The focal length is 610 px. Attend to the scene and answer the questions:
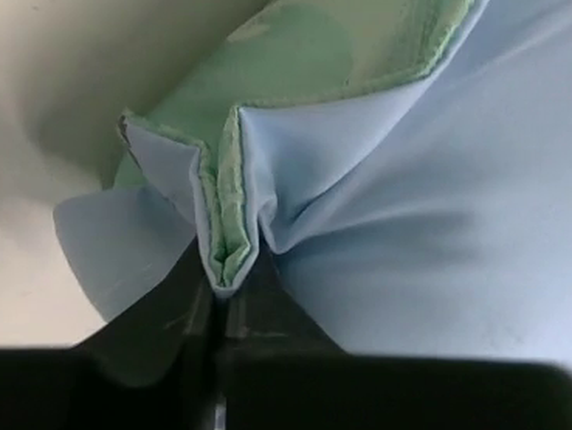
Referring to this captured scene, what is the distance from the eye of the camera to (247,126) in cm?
13.7

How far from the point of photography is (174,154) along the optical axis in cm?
14.0

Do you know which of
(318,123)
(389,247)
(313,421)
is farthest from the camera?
(389,247)

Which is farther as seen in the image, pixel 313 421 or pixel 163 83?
pixel 163 83

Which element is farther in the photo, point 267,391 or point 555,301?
point 555,301

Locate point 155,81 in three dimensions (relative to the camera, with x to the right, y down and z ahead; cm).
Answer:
(-4.3, -4.4, 19.8)

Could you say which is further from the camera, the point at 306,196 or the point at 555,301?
the point at 555,301

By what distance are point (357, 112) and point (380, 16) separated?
0.035m

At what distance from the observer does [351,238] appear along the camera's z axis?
7.57 inches

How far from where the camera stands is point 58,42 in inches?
6.29

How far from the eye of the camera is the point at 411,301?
200 mm

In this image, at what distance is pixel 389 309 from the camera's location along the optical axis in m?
0.197

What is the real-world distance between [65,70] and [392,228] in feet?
0.362

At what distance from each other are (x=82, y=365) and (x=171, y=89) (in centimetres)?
17.6

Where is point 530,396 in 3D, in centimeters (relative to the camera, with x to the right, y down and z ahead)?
(1.3, 1.0, 3.4)

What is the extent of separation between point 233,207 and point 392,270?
89 millimetres

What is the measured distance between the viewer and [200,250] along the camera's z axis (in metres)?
0.126

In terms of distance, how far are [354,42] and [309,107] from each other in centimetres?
3.2

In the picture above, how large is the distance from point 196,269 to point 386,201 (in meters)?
0.092

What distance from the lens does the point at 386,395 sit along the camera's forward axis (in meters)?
0.034

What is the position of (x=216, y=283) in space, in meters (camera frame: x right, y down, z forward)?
(-0.013, 0.012, 0.112)

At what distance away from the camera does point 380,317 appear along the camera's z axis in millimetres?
195

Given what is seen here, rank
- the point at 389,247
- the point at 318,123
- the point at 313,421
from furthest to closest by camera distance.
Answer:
the point at 389,247, the point at 318,123, the point at 313,421
